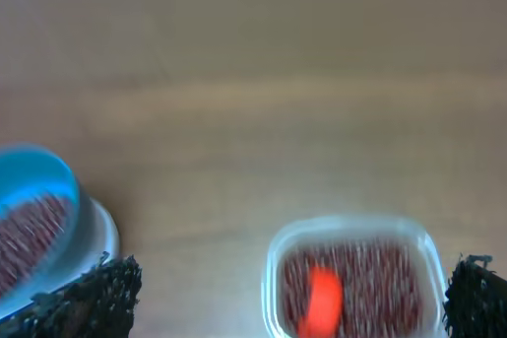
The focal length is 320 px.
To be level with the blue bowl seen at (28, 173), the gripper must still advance 24.0 centimeters.
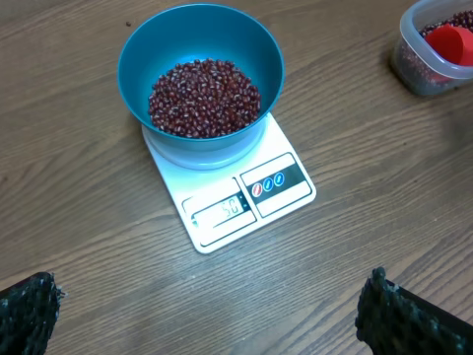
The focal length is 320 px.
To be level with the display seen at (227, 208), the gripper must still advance 23.4 centimeters.
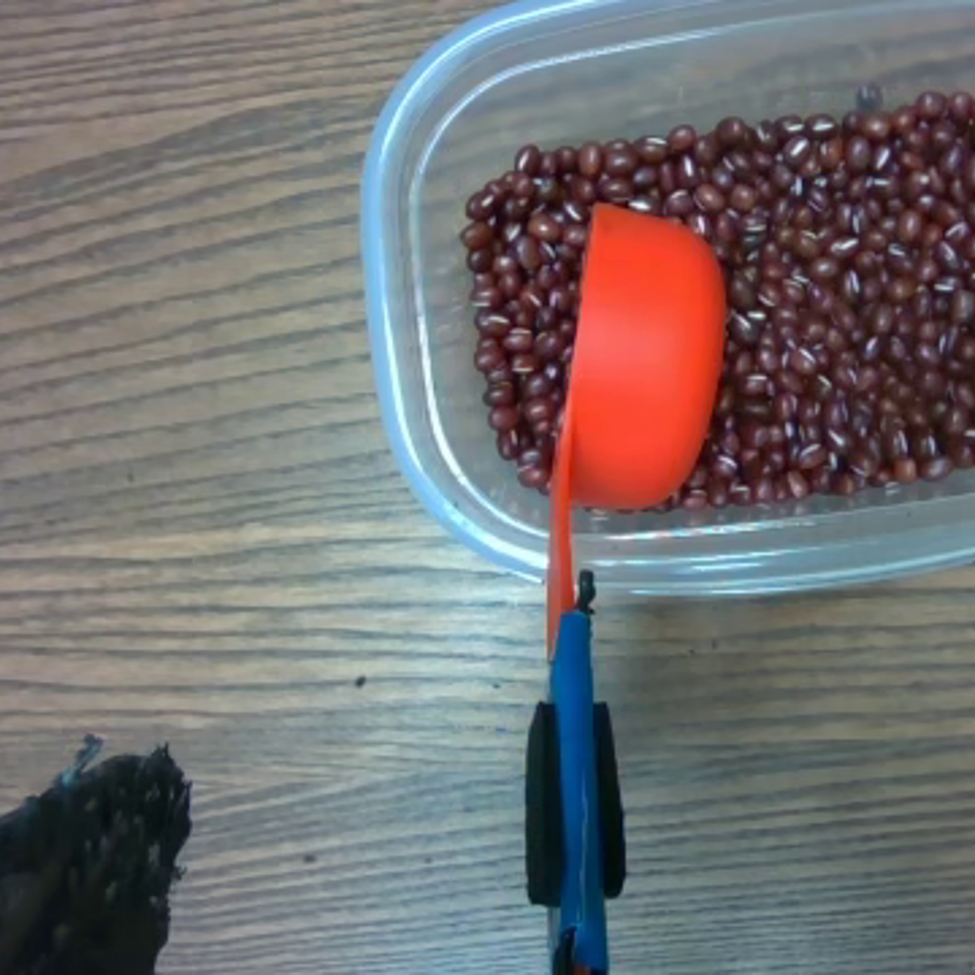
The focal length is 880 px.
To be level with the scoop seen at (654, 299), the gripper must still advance 9.1 centimeters.
